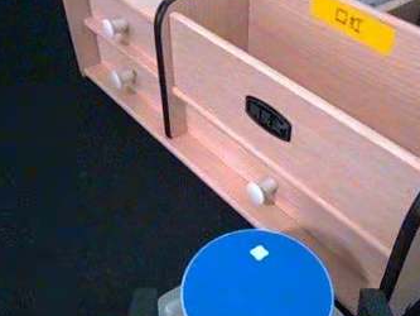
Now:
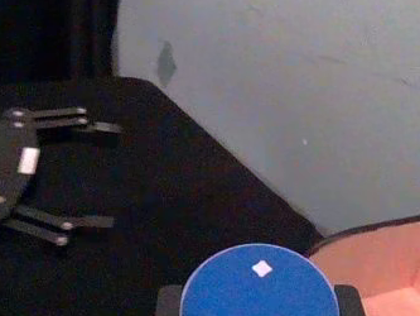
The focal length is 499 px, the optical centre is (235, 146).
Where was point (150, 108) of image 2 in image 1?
out of view
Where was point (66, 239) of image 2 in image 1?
out of view
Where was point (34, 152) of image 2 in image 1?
out of view
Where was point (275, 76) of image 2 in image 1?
out of view
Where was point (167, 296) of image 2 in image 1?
on the gripper
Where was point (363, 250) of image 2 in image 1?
out of view
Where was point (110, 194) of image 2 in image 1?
out of view
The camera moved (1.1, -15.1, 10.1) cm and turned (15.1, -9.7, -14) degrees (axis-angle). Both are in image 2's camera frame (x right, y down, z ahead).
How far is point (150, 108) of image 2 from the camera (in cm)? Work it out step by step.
Same point in image 1: out of view, so can't triangulate
Depth by eye ≈ 74.0 cm
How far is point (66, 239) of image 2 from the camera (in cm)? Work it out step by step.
Same point in image 1: out of view, so can't triangulate
Depth by eye ≈ 28.9 cm
